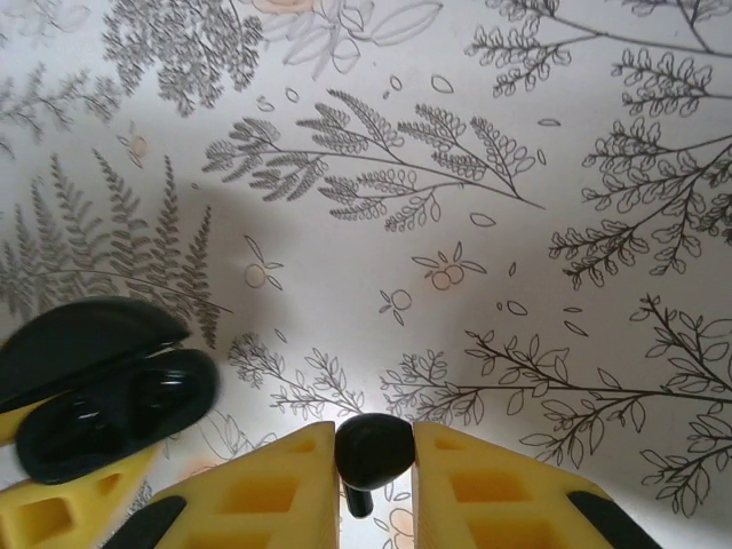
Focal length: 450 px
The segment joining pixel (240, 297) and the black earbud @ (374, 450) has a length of 0.084 metres.
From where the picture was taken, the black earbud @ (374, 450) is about 0.083 metres away.
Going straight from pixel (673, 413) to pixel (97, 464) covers 0.135 metres.
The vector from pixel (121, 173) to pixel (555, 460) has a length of 0.179 metres.
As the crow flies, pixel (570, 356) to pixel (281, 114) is 0.107 metres.
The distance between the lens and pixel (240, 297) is 0.150 metres.
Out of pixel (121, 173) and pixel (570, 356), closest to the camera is pixel (570, 356).
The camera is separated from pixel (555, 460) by 0.108 metres.
